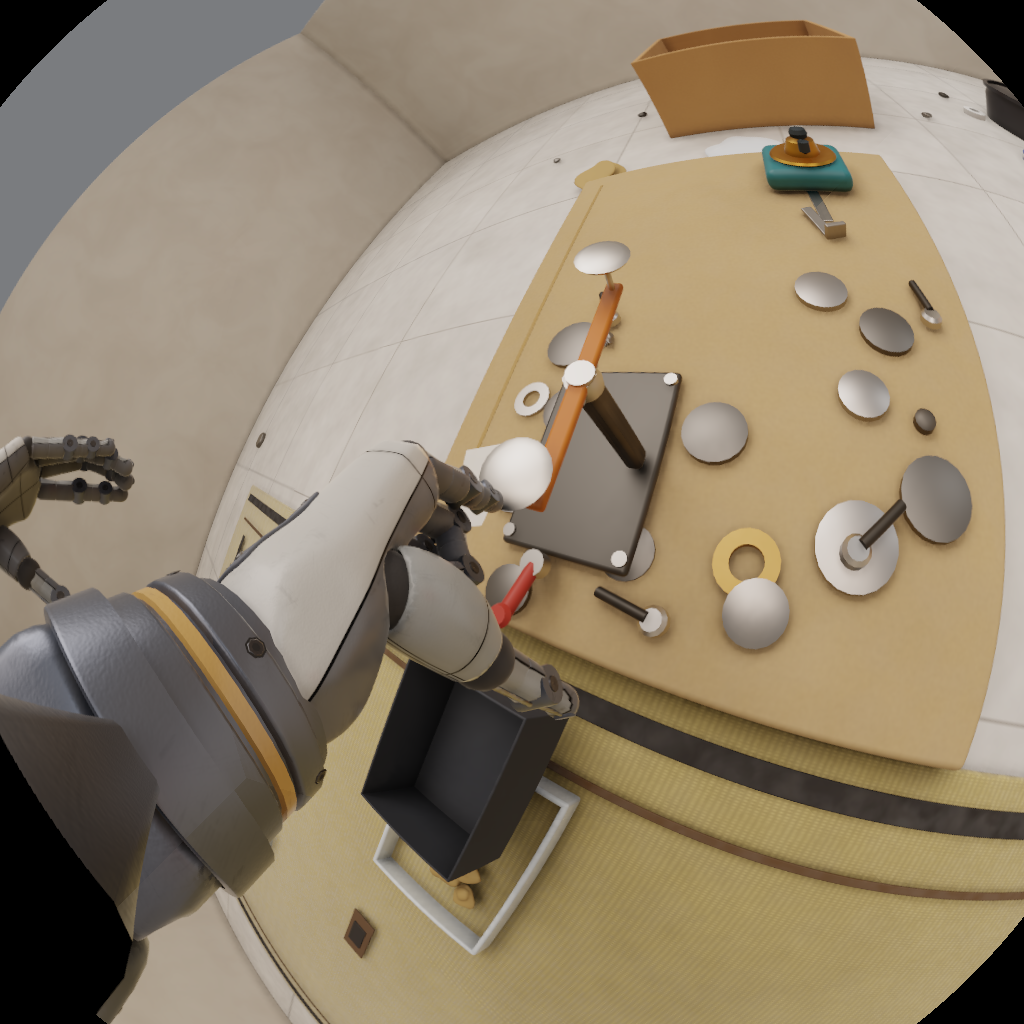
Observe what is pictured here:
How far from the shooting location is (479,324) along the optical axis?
807mm

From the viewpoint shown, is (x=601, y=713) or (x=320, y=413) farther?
(x=320, y=413)

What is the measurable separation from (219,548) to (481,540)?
167.4 cm

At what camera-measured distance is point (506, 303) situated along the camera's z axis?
0.781m

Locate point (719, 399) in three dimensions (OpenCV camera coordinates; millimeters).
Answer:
(224, -121, 372)

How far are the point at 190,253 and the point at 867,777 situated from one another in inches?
112.04

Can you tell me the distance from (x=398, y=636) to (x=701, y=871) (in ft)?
1.351

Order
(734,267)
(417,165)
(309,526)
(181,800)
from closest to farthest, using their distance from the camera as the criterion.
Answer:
(181,800), (309,526), (734,267), (417,165)

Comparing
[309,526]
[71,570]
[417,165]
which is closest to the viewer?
[309,526]

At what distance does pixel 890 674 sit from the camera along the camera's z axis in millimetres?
193

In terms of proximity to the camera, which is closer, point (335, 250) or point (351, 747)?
point (351, 747)

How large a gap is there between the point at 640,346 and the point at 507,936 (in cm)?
79.3

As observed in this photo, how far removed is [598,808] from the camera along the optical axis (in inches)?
12.85

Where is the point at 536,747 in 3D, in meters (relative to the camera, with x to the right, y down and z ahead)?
(0.022, 0.209, 0.306)

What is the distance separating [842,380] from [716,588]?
255mm

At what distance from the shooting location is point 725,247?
430 millimetres

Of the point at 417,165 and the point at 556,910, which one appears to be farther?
the point at 417,165

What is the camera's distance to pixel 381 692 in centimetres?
55.9

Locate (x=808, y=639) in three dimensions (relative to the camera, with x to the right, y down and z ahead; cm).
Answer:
(24.6, 10.6, 25.0)

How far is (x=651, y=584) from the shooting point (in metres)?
0.352

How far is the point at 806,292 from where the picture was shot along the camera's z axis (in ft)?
1.078

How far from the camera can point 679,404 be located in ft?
1.310

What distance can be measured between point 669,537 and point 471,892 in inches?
19.59
